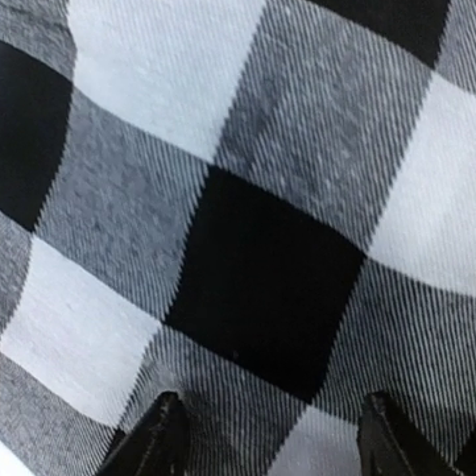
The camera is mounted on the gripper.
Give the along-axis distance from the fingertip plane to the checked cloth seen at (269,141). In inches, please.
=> 0.9
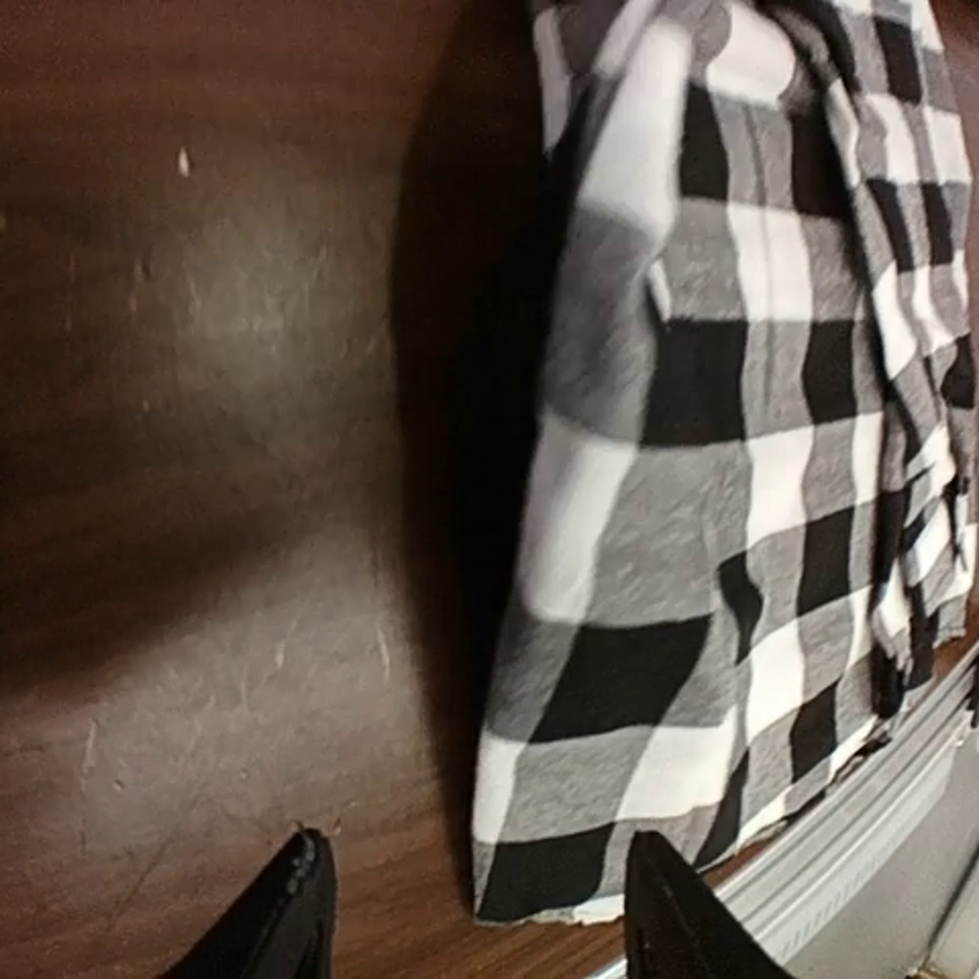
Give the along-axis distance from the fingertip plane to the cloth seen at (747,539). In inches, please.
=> 5.1
